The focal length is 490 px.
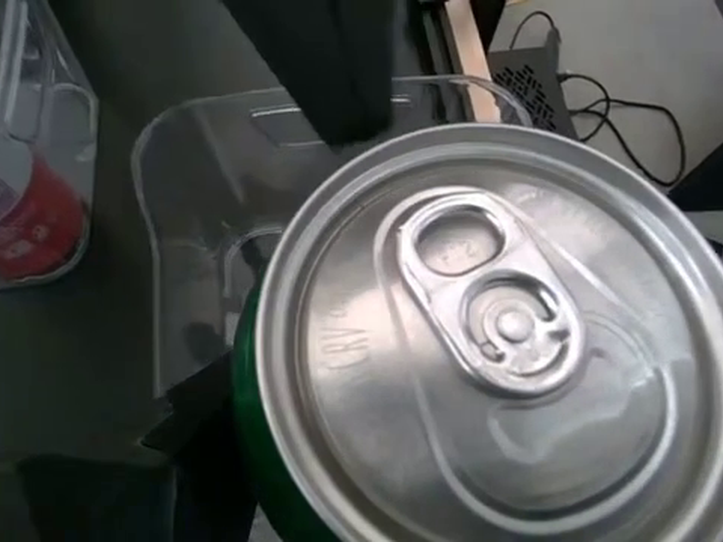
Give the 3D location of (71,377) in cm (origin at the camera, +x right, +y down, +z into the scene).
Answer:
(-16.2, 6.0, 27.5)

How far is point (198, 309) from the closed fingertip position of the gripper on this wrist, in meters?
0.213

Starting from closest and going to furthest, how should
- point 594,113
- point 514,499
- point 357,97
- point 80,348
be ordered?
point 514,499 → point 357,97 → point 80,348 → point 594,113

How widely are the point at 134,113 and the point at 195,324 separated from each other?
0.159 metres

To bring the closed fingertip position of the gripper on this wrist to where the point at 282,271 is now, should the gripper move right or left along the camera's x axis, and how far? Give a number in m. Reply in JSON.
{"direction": "left", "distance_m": 0.023}

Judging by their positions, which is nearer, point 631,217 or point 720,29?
point 631,217

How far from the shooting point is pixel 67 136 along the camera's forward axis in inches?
11.01

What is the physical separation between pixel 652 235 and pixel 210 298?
0.266m

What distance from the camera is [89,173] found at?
0.304 m

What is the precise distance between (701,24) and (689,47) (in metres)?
0.114

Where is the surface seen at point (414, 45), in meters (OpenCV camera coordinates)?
(0.041, -0.170, 0.368)

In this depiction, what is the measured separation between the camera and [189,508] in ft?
0.216

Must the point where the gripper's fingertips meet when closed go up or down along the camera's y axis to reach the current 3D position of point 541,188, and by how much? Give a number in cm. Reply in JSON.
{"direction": "up", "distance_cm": 3.0}

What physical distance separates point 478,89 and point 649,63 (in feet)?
4.792

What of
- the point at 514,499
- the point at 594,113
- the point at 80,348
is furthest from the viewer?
the point at 594,113

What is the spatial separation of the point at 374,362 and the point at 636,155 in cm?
152.4

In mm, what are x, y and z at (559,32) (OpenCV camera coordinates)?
(610, -735, 1482)

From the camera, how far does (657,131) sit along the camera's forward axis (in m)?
1.368

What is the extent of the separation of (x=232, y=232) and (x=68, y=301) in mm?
103

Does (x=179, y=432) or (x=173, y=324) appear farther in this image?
(x=173, y=324)

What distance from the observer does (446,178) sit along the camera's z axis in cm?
6.8

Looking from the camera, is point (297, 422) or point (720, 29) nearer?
point (297, 422)

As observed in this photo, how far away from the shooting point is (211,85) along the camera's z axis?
0.348 m

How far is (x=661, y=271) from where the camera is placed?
6.0 centimetres

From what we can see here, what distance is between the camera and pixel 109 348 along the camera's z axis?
28.1cm

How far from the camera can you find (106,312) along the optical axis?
0.947ft

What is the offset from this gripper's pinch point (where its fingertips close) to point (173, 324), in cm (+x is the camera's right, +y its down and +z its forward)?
(-12.2, 1.2, 17.8)
